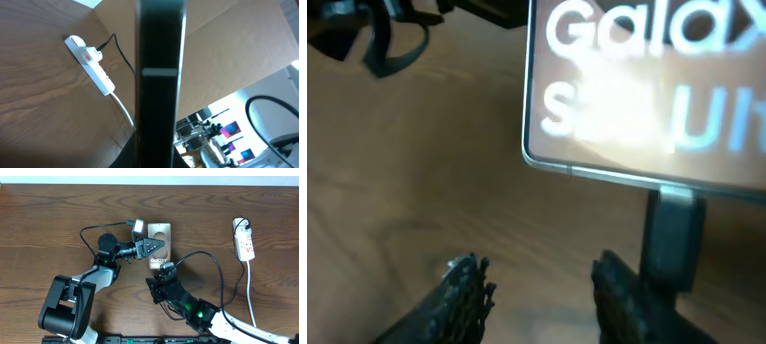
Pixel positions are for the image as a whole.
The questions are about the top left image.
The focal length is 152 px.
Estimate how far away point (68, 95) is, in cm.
35.1
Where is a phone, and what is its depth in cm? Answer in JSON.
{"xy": [159, 46], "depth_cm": 4.6}
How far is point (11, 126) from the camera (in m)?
0.222
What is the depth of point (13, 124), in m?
0.225
